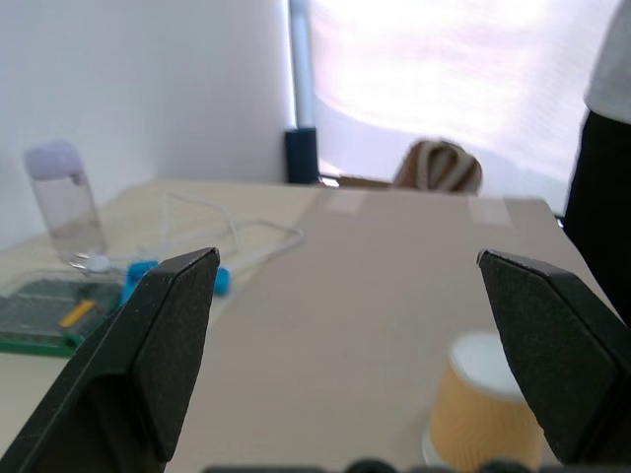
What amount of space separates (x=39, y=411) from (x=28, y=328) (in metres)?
0.411

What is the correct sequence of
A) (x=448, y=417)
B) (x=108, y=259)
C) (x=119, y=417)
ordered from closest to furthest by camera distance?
(x=119, y=417), (x=448, y=417), (x=108, y=259)

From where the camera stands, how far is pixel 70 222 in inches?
20.29

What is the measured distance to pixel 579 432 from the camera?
0.067 metres

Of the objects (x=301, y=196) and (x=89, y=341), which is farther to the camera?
(x=301, y=196)

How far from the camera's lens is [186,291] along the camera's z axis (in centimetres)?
8.0

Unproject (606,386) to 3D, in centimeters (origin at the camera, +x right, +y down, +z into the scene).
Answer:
(4.7, 2.4, 6.1)

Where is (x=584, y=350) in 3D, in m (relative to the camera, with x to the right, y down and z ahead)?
(0.046, 0.019, 0.065)

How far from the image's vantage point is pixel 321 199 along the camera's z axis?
2.605 feet

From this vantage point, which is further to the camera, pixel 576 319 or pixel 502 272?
pixel 502 272

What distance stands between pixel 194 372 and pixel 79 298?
1.379 ft

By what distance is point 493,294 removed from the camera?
99 millimetres

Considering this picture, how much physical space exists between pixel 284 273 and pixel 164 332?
452 millimetres

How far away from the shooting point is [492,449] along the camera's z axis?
0.676 feet

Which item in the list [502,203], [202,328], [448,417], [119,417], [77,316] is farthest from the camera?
[502,203]

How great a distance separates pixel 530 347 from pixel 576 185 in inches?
36.68

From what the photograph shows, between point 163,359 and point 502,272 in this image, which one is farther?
point 502,272

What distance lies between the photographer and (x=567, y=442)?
7.1cm

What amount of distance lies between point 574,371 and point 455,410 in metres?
0.175

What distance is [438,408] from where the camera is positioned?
0.239 meters

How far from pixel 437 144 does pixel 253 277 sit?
101.1 cm

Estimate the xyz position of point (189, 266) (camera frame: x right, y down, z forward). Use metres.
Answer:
(-0.027, 0.006, 0.085)

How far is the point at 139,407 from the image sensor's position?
0.203ft
